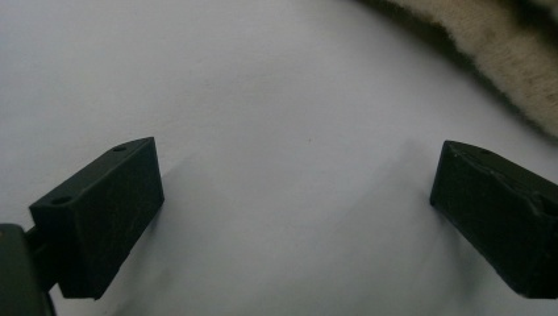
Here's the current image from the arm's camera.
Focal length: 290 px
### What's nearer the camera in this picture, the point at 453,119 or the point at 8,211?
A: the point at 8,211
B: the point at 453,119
A: the point at 8,211

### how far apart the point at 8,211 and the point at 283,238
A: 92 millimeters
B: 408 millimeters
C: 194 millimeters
A: 92 millimeters

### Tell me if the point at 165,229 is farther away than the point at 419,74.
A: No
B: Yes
A: No

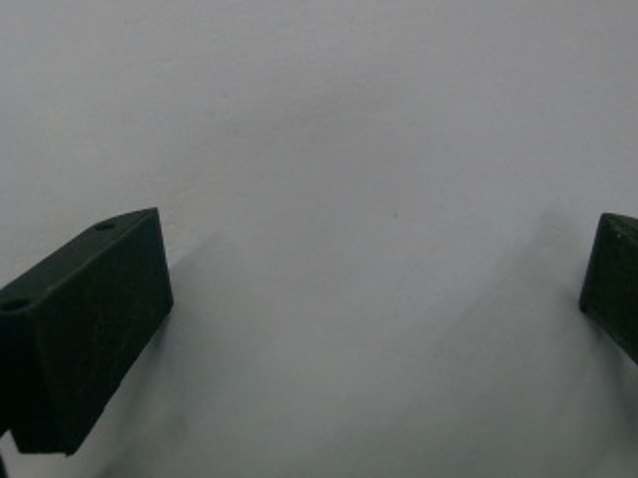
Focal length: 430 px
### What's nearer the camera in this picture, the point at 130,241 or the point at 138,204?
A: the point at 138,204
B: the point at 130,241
B: the point at 130,241

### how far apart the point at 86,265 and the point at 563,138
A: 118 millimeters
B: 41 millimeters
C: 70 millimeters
A: 118 millimeters

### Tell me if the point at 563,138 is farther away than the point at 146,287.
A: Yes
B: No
A: Yes

